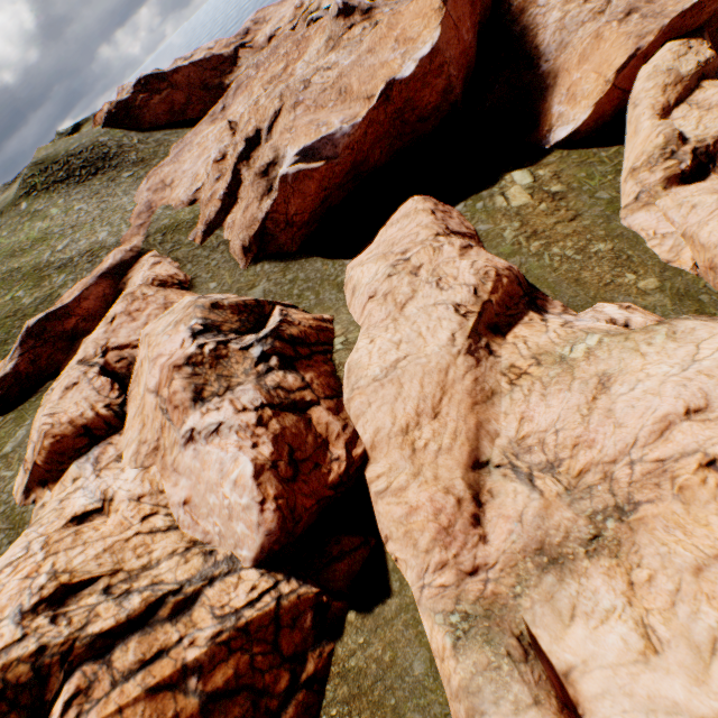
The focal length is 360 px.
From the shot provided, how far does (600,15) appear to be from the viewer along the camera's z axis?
96.6 feet

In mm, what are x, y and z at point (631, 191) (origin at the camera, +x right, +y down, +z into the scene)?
(17193, -10599, 22688)

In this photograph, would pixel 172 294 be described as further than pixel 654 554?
Yes

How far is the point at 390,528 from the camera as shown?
591 inches

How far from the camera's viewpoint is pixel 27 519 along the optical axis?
64.7ft

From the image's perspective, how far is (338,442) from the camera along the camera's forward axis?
55.2 feet

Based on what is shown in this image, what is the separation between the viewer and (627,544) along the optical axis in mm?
11391

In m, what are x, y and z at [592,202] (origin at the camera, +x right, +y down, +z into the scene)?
(15.95, -10.67, 24.48)

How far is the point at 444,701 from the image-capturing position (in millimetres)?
11820

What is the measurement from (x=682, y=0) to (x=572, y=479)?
112 ft

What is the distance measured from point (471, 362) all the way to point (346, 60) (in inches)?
1386

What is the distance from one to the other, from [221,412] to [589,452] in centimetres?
1497

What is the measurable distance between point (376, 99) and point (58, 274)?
34437 millimetres

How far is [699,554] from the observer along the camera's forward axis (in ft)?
33.9

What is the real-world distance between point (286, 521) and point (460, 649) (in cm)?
721

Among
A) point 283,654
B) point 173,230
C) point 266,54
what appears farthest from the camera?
point 266,54

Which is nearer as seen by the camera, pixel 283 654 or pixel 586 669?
pixel 586 669

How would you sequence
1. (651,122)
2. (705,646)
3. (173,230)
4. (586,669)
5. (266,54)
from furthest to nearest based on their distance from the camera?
(266,54), (173,230), (651,122), (586,669), (705,646)

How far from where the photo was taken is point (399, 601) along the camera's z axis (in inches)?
547

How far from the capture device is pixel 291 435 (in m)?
16.1

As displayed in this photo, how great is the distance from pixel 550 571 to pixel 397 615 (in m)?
5.81

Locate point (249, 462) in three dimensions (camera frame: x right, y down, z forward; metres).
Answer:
(-4.30, 4.08, 14.11)

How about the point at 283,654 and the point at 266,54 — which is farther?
the point at 266,54
